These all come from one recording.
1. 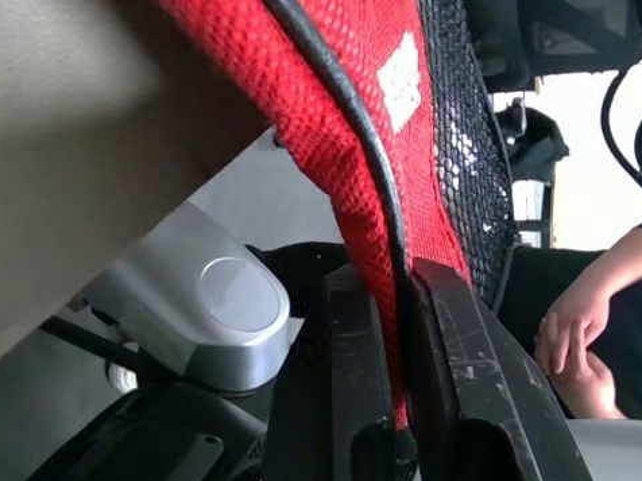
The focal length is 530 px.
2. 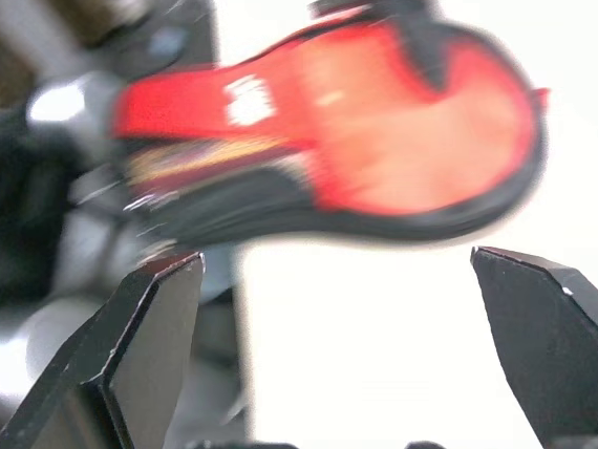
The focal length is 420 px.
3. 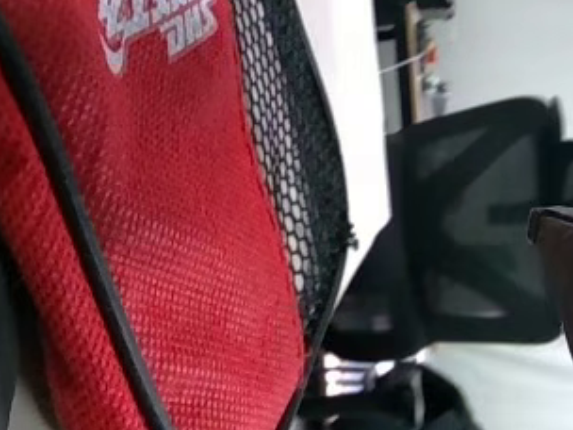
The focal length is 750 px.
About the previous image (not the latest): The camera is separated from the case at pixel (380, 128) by 26.5 centimetres.
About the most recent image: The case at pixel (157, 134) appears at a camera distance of 11.4 centimetres.
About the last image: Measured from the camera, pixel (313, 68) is 22.3 centimetres away.
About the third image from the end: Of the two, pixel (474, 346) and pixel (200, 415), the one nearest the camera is pixel (474, 346).
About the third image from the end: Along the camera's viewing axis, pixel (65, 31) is 7.8 centimetres out.
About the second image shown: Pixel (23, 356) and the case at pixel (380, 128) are 29.9 centimetres apart.
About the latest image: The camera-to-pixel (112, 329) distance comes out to 9.2 centimetres.
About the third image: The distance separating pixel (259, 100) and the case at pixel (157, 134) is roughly 7.4 centimetres.
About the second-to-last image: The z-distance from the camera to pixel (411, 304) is 23.5 centimetres.
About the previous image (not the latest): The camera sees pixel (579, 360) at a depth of 6.9 centimetres.
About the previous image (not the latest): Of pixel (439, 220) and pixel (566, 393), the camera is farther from pixel (439, 220).
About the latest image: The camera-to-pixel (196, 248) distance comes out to 12.6 centimetres.
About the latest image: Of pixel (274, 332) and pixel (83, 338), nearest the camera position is pixel (83, 338).
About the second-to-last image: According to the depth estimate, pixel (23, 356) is 29.4 centimetres from the camera.
